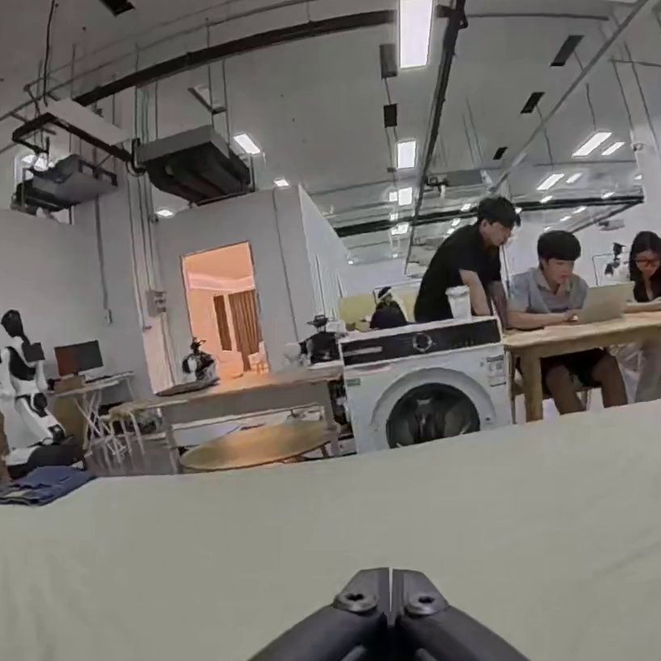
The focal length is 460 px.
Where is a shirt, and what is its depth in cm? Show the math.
Position in the image: (465, 251)
Edges: (415, 301), (489, 246)
Apparent span = sqrt((489 - 415)^2 + (301 - 246)^2) = 92 px
True span ≈ 49.7 cm
Distance = focal length * true span / apparent span = 460 * 49.7 / 92 = 248.5 cm
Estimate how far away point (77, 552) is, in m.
0.685
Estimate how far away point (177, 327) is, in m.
6.547
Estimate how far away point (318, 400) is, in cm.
182.8
